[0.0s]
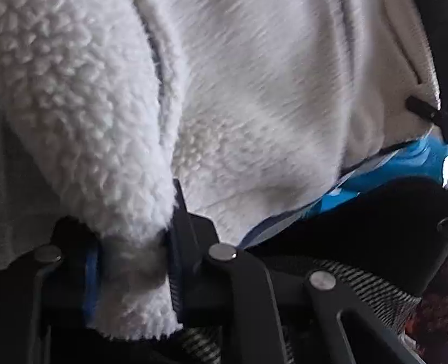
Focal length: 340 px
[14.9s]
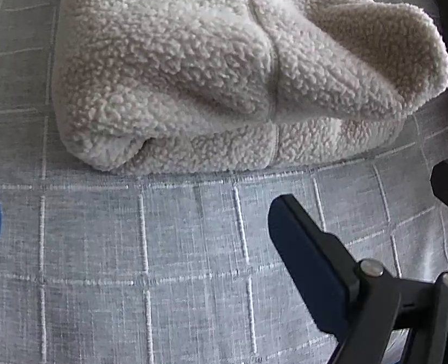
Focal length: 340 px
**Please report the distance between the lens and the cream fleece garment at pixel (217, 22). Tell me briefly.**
16.1 cm from the camera.

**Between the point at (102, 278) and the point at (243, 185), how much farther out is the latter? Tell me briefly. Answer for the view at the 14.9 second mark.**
4.3 cm farther.

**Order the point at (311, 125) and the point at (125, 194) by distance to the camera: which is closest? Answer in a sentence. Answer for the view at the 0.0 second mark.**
The closer one is the point at (125, 194).

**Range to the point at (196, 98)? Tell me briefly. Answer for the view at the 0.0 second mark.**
16.4 cm or so.

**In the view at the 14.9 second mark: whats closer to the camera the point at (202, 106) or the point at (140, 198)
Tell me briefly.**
Looks like the point at (202, 106).

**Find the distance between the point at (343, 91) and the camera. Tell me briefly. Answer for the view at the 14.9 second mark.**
About 17.5 cm from the camera.

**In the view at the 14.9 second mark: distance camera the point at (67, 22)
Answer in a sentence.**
It's 16.8 cm away.

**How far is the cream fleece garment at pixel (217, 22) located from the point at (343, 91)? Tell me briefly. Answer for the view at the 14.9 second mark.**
Close to 8.0 cm.

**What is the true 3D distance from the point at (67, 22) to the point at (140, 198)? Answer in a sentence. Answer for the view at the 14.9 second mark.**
I'd say 13.1 cm.

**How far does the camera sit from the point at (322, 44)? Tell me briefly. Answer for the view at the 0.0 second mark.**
Maybe 23.0 cm.

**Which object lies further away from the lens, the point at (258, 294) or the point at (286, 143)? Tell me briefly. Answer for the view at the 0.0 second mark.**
Looks like the point at (286, 143).

